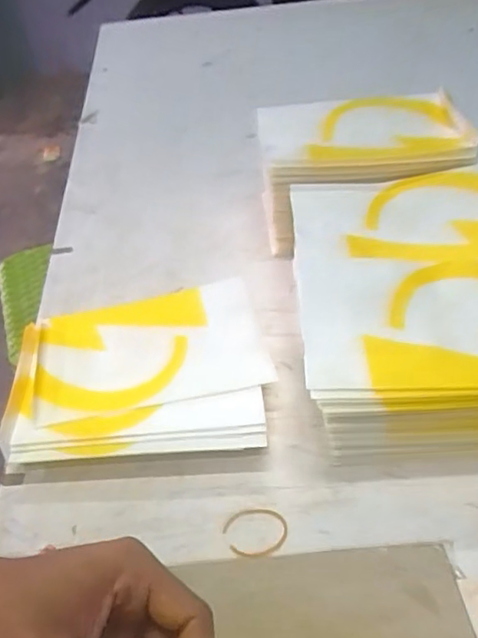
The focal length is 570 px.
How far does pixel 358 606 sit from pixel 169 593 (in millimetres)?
128

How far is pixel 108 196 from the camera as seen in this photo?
67.6cm

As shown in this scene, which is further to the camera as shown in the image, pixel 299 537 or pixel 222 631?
pixel 299 537

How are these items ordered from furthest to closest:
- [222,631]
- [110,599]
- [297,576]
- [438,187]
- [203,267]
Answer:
1. [203,267]
2. [438,187]
3. [297,576]
4. [222,631]
5. [110,599]

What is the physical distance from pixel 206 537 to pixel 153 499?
47mm

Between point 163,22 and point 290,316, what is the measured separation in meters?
0.890

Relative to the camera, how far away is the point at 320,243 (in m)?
0.458

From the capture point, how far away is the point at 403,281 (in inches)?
15.88

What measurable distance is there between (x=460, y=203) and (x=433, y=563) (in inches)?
10.93

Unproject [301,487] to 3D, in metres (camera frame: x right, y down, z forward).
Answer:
(0.041, 0.112, 0.378)

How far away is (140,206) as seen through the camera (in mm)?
672

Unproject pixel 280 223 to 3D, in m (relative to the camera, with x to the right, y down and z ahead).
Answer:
(0.037, -0.088, 0.537)

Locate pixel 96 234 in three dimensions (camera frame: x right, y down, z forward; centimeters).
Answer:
(-15.4, -9.0, 61.5)

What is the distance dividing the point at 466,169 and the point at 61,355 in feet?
1.206

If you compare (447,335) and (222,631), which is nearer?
(222,631)

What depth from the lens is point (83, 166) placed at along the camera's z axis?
728mm

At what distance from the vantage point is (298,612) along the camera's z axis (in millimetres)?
313

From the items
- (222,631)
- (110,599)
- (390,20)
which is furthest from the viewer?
(390,20)

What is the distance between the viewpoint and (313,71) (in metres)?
1.044

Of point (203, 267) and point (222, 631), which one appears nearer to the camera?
point (222, 631)

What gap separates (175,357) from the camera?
17.06 inches

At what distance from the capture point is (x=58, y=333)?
1.488 feet

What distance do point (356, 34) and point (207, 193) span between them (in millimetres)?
567
